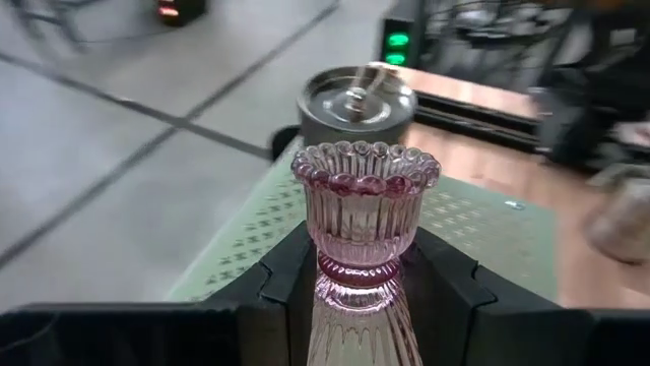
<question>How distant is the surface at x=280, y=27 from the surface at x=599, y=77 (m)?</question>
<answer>Roughly 2.965 m.</answer>
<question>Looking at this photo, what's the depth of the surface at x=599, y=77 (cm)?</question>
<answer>Roughly 42.4 cm.</answer>
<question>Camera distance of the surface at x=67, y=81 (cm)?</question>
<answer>Roughly 234.3 cm.</answer>
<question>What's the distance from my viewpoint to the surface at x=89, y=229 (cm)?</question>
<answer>Roughly 146.3 cm.</answer>
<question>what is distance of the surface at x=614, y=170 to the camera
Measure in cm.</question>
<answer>Roughly 39.6 cm.</answer>
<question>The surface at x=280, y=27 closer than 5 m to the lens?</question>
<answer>Yes.</answer>
